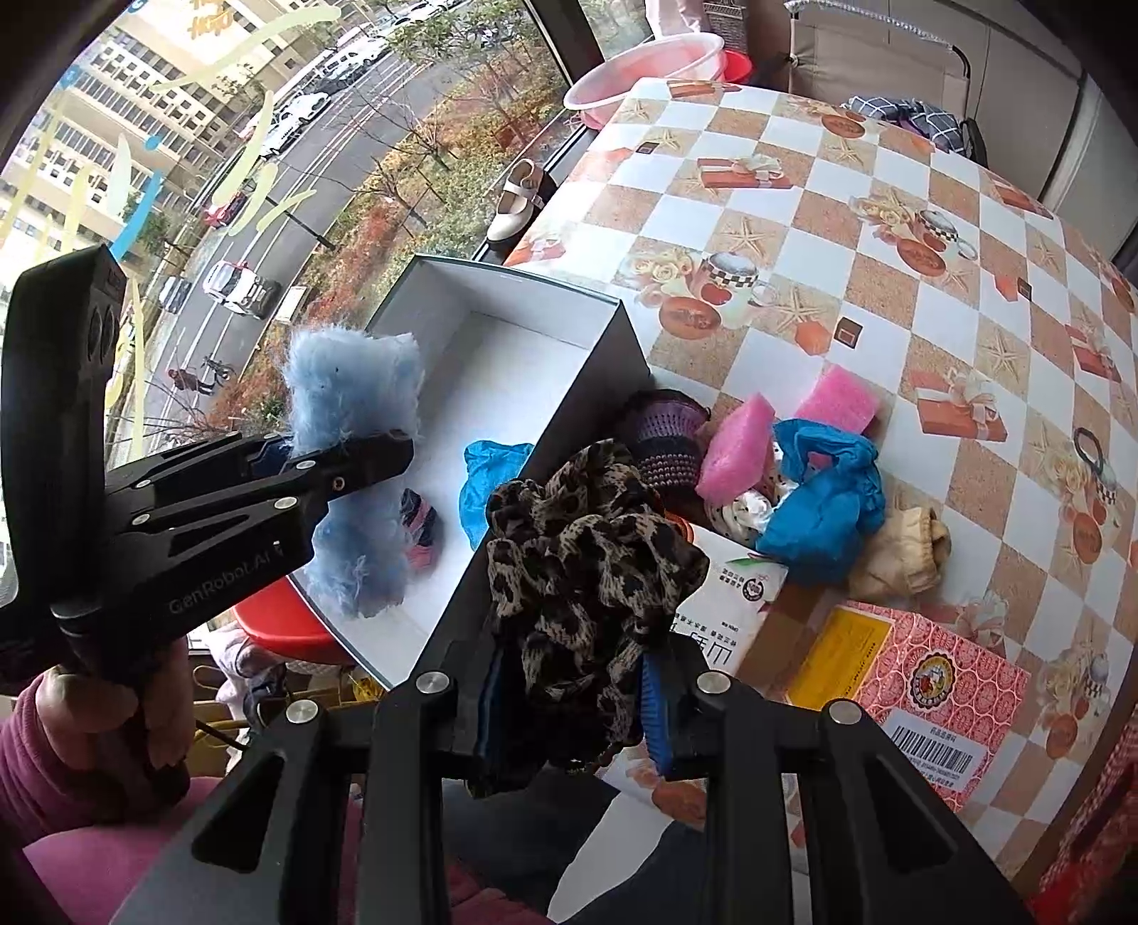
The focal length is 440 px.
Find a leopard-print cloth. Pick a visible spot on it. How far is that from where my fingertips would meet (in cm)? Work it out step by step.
Where the fingertips would meet: pixel (577, 607), depth ~ 12.9 cm
Leopard-print cloth: pixel (590, 573), depth ~ 9.7 cm
Ahead = object depth - fingertip depth = 9.7 - 12.9 = -3.2 cm
Right of the fingertips ~ 0.3 cm
Down from the fingertips ~ -1.7 cm
Total distance = sqrt(ahead**2 + right**2 + down**2) = sqrt((-3.2)**2 + 0.3**2 + (-1.7)**2) = 3.6 cm
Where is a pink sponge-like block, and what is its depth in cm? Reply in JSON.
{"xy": [737, 457], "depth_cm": 23.9}
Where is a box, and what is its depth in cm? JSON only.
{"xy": [527, 358], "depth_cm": 37.0}
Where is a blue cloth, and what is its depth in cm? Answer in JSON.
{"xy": [823, 521], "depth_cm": 20.5}
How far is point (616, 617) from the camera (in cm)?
9.5
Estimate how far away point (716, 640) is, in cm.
22.0
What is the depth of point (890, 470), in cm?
25.7
